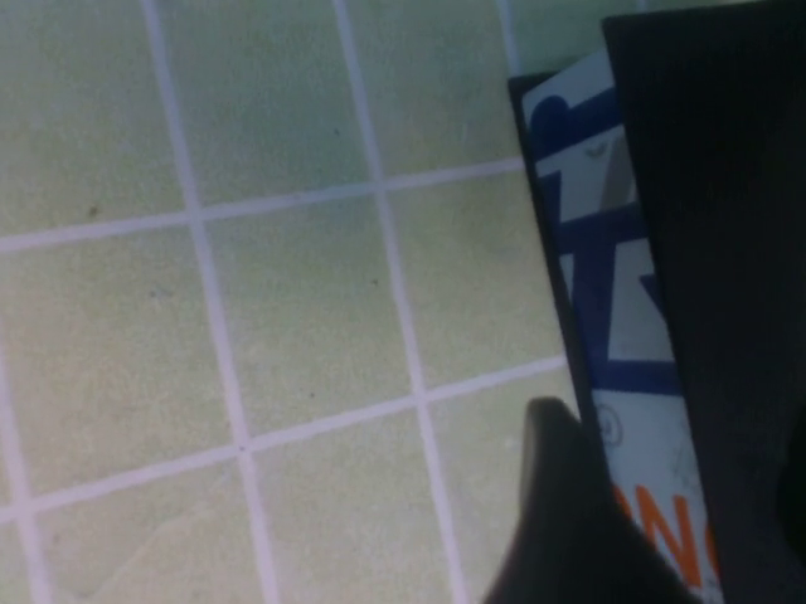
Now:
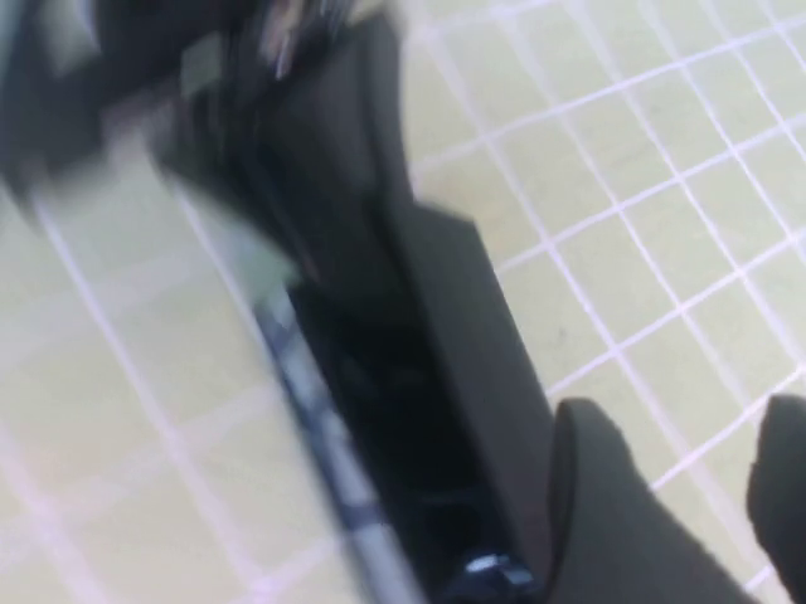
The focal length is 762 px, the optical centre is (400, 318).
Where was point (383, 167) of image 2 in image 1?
moved
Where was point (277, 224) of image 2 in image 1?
moved
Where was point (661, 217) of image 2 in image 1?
out of view
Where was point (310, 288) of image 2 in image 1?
moved
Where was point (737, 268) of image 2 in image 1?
out of view
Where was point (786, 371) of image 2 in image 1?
out of view
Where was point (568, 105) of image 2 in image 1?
out of view
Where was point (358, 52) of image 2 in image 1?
moved
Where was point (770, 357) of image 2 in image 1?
out of view
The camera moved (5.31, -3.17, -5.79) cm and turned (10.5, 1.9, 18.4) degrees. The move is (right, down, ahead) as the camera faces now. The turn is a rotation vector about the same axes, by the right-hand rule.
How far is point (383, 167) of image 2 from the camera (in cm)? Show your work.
Match in image 1: it moved, so can't triangulate
Depth by eye ≈ 20.2 cm
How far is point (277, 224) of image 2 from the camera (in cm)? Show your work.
Match in image 1: it moved, so can't triangulate
Depth by eye ≈ 19.5 cm
